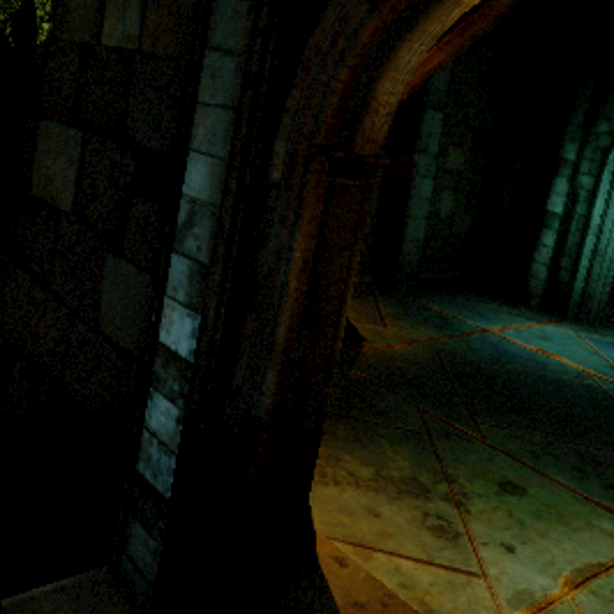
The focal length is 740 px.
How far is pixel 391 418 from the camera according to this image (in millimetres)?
8860

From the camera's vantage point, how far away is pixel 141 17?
5.31 m

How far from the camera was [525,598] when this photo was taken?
20.5 ft

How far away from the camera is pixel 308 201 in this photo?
4.22m

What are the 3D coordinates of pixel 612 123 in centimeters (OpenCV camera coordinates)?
(557, -354, 1432)

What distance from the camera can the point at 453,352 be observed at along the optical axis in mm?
11774

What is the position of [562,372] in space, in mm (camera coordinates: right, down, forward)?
(3680, 847, 11930)

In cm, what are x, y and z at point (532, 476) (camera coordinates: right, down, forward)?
(221, 163, 829)

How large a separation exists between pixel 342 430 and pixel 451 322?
5618 mm

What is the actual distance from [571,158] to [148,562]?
12.3 m

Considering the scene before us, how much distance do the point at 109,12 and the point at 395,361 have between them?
261 inches

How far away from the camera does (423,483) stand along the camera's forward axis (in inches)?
299

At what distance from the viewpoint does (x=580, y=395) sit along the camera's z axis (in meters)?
11.1

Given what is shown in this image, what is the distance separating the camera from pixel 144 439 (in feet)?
17.0

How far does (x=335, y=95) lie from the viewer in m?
4.01
